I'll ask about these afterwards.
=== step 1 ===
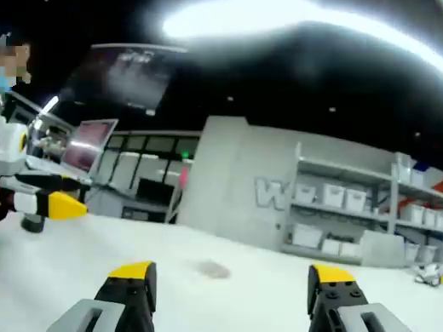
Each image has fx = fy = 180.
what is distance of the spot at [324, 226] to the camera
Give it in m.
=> 2.37
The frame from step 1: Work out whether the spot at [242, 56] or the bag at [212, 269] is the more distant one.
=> spot at [242, 56]
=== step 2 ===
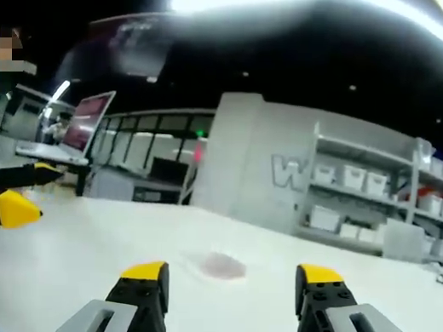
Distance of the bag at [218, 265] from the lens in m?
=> 0.33
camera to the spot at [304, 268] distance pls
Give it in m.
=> 0.09
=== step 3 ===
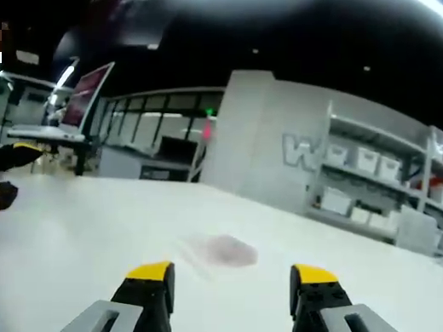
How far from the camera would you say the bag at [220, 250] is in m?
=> 0.28
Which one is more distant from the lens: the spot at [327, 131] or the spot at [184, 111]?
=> spot at [184, 111]
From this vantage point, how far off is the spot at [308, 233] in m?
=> 0.58
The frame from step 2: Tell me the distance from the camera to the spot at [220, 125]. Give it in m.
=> 3.08
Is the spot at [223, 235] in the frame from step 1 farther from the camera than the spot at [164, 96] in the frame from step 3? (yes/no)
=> No.
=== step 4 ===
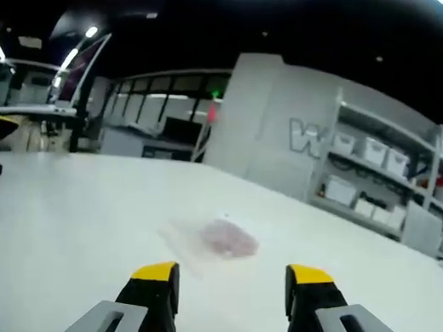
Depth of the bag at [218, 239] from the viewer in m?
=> 0.24
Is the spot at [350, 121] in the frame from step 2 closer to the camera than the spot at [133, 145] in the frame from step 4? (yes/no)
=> No.
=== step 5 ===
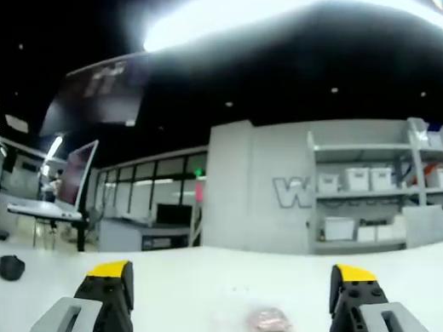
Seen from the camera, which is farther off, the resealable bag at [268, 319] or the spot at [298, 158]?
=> spot at [298, 158]
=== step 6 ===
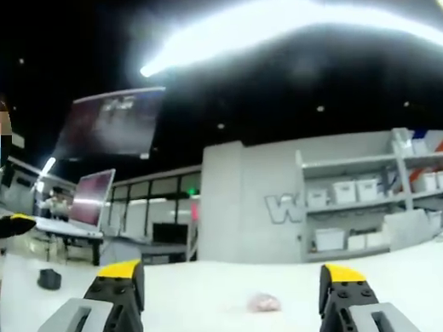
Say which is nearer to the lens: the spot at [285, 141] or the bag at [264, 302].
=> bag at [264, 302]
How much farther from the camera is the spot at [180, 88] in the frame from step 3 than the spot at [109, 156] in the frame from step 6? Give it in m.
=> 3.47
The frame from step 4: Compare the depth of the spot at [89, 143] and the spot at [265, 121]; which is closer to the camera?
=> spot at [265, 121]
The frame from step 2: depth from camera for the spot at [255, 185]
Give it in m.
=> 2.79
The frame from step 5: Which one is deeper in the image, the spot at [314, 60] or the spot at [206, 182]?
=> spot at [206, 182]
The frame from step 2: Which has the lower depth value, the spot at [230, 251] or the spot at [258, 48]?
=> spot at [230, 251]
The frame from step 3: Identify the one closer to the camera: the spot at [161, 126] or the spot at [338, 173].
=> spot at [338, 173]
